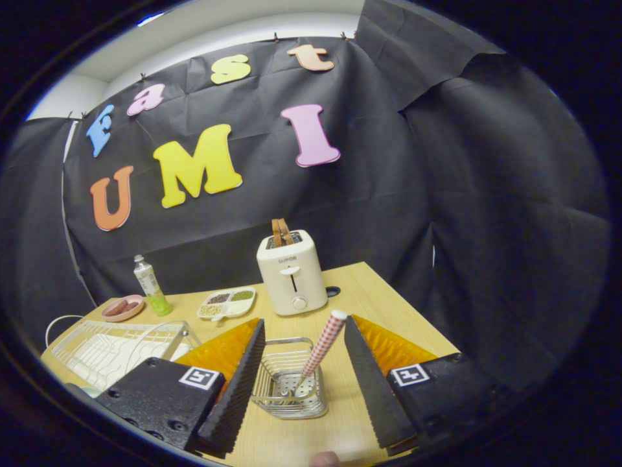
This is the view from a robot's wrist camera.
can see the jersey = 0
